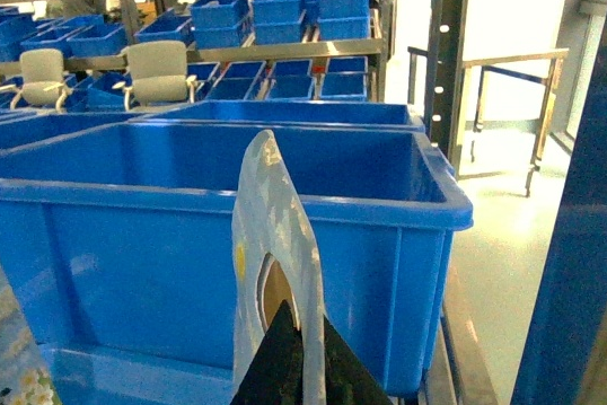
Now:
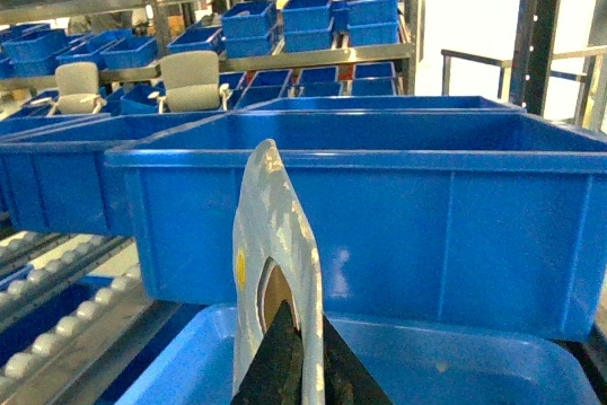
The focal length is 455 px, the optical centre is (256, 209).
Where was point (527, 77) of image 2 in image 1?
[439, 89]
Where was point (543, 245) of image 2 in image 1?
[355, 300]
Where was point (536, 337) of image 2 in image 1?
hidden
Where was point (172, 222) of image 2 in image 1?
out of view
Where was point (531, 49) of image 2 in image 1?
[439, 61]
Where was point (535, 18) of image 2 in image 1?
[444, 29]
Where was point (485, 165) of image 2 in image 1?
hidden
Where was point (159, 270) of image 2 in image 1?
out of view
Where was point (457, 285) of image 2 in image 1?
hidden
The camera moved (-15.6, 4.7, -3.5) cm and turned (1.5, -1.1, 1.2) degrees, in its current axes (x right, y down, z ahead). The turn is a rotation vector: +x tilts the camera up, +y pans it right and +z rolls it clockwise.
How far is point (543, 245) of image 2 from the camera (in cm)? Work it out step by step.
Same point in image 1: (355, 300)
Lens distortion: small
With the camera's turn undone = (355, 300) rotated by (-1.5, 1.1, -1.2) degrees = (367, 311)
Disparity in x = 367 - 543 = -176 px
Pixels from centre = 367 - 256 = 111 px
Depth = (focal length * move right - pixels from centre * move ahead) / disparity = (455 * (-15.6) - 111 * (-3.5)) / (-176) = (-7098 - (-388.5)) / (-176) = -6709.5 / (-176) = 38.1 cm
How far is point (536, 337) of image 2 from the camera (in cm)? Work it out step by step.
Same point in image 1: hidden, so can't triangulate
Estimated depth ~ 38.2 cm
